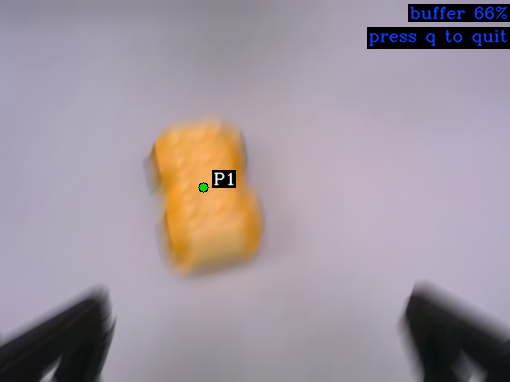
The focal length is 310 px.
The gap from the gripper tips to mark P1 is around 100 mm.
